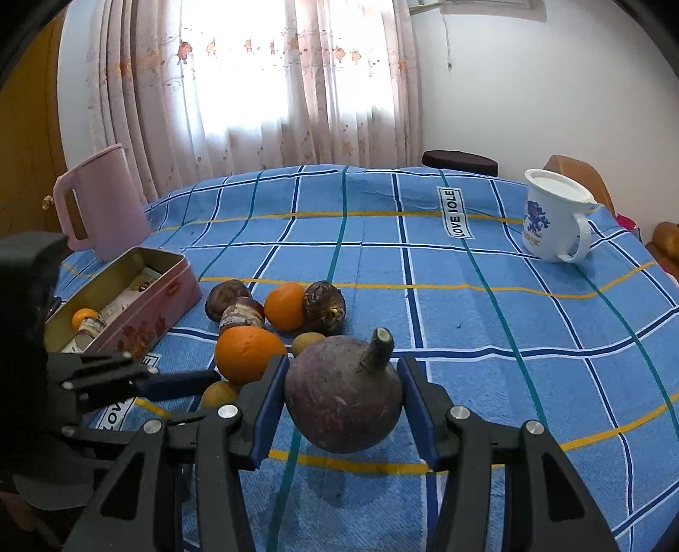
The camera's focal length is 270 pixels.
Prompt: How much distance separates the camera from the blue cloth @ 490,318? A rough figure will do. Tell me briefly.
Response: Its depth is about 19 cm.

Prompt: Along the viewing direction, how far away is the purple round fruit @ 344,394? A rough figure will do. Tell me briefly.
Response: I'd estimate 8 cm.

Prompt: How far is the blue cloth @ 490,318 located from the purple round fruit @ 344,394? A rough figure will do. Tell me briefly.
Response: I get 16 cm.

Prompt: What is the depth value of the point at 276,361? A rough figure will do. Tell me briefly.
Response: 11 cm.

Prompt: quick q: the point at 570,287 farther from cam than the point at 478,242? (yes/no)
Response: No

